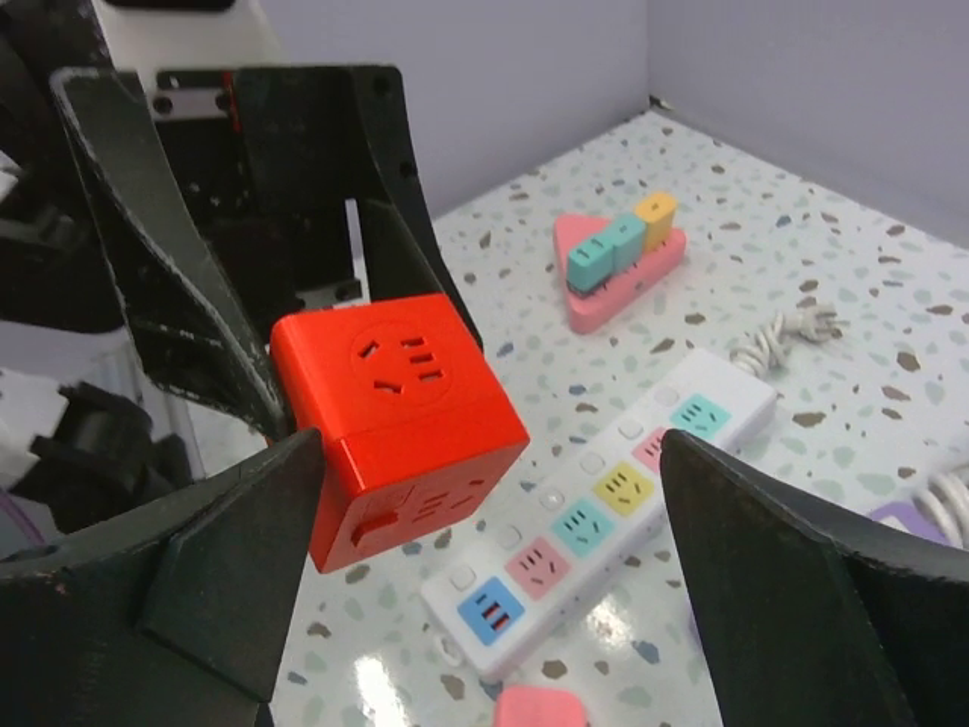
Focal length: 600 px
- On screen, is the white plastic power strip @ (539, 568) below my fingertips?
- yes
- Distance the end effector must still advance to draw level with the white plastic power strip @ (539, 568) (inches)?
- about 3 inches
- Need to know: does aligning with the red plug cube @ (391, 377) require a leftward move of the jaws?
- yes
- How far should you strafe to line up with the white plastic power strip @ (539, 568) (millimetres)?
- right by 30 millimetres
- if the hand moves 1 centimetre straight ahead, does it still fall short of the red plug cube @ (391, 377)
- yes
